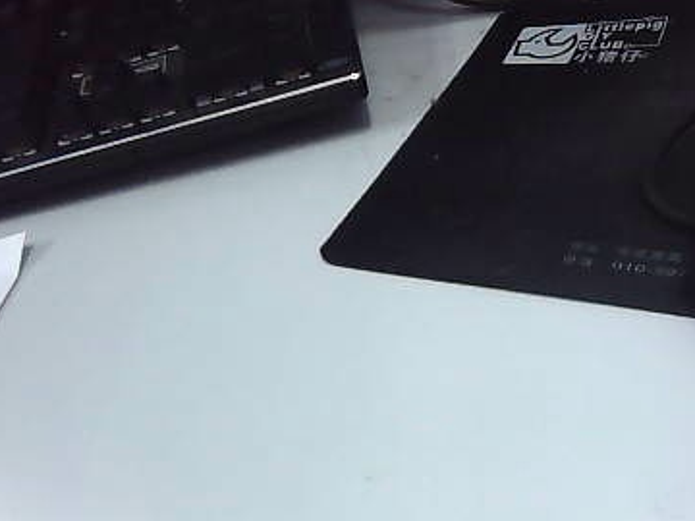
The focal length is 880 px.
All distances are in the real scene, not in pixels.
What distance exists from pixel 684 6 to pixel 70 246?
0.294 metres

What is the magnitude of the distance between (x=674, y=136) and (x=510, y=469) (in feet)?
0.533

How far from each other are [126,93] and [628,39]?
224 mm

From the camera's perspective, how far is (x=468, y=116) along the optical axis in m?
0.388

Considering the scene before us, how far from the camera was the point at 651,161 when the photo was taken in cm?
32.7

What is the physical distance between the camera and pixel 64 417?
30.3 centimetres

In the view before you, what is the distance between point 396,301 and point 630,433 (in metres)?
0.099

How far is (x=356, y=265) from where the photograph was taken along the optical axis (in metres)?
0.328

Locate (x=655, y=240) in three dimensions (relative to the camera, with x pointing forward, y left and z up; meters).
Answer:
(0.294, -0.105, 0.007)

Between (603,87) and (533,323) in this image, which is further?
(603,87)

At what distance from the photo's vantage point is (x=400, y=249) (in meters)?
0.328

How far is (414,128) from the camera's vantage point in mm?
394

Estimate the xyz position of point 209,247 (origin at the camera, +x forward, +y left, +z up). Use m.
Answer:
(0.360, 0.055, 0.005)

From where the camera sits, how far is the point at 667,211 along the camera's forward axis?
0.984 feet

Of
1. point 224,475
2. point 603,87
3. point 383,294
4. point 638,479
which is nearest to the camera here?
point 638,479

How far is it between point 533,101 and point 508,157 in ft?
0.137

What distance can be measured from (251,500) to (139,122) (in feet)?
0.640

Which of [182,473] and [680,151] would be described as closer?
[182,473]

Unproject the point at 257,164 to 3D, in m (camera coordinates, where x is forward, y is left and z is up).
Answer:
(0.402, 0.040, 0.042)

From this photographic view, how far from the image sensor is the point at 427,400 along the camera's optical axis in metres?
0.267

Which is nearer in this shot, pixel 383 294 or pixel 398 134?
pixel 383 294

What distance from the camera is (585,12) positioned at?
429mm

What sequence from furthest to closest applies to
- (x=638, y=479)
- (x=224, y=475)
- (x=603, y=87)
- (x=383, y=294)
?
(x=603, y=87) → (x=383, y=294) → (x=224, y=475) → (x=638, y=479)
